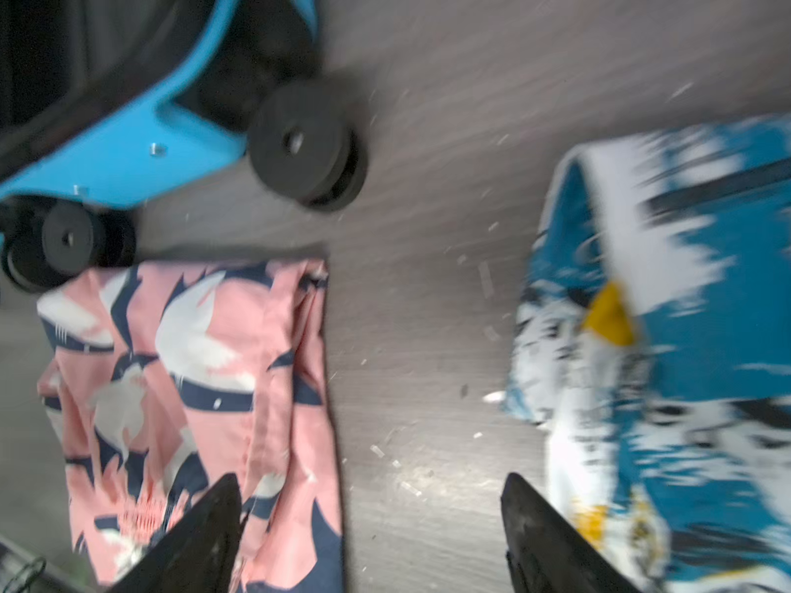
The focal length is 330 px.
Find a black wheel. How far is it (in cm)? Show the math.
Pixel: (72, 227)
Edges: (53, 269), (89, 211)
Apparent size = sqrt((89 - 53)^2 + (269 - 211)^2) = 68 px
Real size ≈ 6.3 cm
Distance = focal length * real size / apparent size = 330 * 6.3 / 68 = 30.6 cm
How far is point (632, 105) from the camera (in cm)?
14.1
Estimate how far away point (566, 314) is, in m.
0.15
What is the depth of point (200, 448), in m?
0.23
